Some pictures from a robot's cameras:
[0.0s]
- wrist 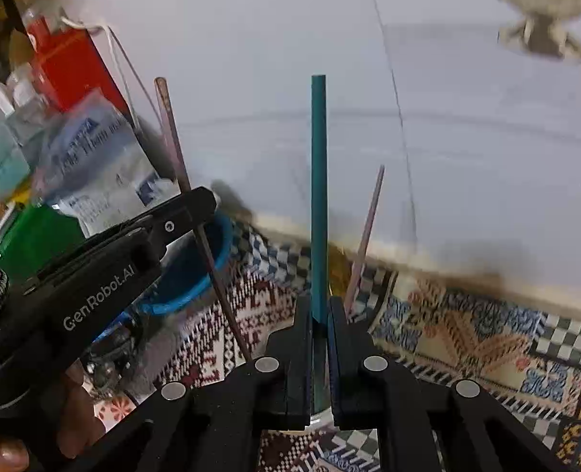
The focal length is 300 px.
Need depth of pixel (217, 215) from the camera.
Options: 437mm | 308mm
437mm
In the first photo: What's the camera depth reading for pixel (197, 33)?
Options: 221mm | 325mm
221mm
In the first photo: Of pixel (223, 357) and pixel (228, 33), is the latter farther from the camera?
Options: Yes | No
No
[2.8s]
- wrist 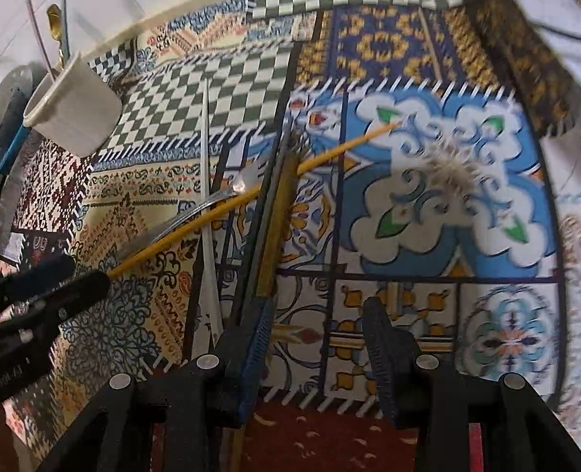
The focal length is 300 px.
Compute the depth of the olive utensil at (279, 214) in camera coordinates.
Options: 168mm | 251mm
168mm
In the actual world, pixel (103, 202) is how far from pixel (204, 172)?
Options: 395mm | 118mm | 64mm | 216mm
118mm
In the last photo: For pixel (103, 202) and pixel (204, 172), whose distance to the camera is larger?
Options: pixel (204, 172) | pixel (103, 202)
pixel (103, 202)
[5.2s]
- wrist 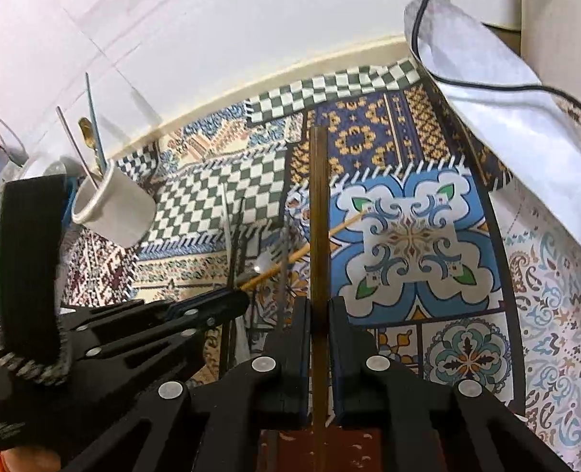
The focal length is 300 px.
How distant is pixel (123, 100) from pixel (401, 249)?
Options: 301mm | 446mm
446mm
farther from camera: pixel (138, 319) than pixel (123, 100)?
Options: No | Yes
No
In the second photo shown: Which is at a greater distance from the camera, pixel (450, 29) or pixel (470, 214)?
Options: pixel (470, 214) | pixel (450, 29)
pixel (450, 29)
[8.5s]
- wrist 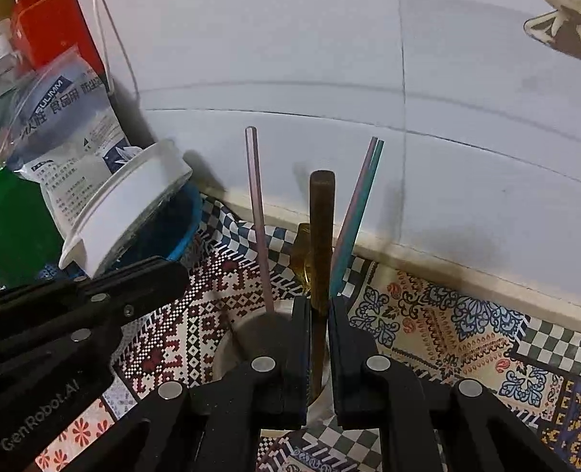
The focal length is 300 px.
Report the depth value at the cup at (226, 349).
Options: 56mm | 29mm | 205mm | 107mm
205mm
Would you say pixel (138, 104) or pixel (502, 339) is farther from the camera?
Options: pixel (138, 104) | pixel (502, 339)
pixel (138, 104)
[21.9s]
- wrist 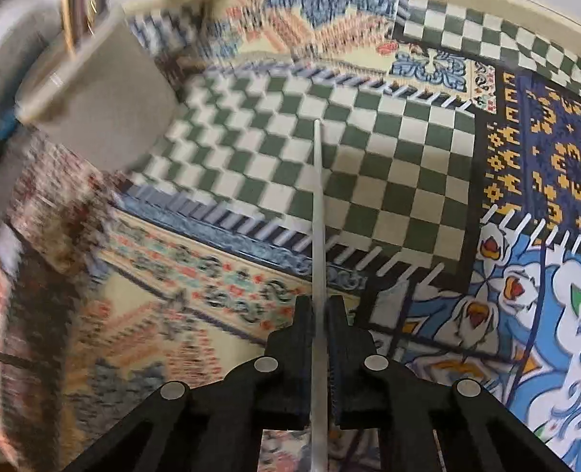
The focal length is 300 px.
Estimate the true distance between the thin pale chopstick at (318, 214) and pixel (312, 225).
7mm.
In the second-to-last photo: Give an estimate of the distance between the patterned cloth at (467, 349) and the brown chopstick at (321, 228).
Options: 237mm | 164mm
237mm
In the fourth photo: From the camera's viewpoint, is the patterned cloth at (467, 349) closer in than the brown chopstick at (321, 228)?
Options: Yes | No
No
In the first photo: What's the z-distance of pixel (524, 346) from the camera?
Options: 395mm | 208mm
208mm
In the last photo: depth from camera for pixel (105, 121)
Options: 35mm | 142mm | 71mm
142mm
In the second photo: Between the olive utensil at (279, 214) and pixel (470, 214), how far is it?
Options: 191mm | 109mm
109mm
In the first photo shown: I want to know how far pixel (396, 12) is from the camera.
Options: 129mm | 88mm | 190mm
129mm
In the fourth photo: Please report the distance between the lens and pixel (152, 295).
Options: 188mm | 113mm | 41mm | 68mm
113mm
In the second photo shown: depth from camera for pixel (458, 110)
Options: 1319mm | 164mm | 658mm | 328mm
164mm
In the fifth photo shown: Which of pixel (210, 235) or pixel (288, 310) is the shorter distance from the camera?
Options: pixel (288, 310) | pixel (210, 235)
pixel (288, 310)
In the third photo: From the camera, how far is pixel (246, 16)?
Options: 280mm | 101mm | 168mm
280mm
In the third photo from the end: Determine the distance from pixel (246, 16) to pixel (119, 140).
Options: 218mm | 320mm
320mm
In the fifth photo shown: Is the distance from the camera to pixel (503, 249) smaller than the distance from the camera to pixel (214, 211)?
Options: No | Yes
Yes
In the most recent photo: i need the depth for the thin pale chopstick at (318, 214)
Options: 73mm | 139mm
139mm
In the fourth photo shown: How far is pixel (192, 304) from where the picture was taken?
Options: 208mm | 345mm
345mm
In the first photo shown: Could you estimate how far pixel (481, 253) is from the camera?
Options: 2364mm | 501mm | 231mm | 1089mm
231mm
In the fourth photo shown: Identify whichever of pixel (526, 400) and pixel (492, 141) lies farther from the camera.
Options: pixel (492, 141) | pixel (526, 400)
pixel (526, 400)
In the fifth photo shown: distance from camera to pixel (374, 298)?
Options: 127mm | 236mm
127mm
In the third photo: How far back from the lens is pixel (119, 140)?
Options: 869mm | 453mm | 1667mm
453mm
